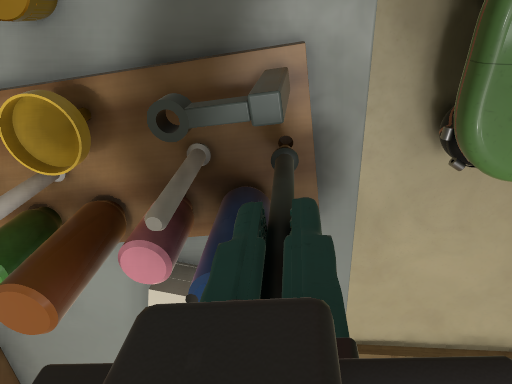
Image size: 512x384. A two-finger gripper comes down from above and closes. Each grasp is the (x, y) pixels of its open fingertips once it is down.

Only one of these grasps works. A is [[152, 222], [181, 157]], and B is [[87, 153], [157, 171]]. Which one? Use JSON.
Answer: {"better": "A", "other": "finger_hits_object"}

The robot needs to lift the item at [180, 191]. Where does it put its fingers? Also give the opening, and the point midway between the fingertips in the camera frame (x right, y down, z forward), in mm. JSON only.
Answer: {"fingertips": [[139, 183], [206, 206]], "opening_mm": 40, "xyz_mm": [-48, 2, 204]}

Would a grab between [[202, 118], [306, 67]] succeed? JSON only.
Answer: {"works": false, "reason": "finger_hits_object"}

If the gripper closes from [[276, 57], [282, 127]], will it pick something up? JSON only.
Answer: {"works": true}

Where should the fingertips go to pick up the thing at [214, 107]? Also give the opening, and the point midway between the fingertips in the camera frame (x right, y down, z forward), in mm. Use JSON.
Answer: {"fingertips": [[220, 70], [229, 130]], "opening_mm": 34, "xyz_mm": [-17, -51, 198]}

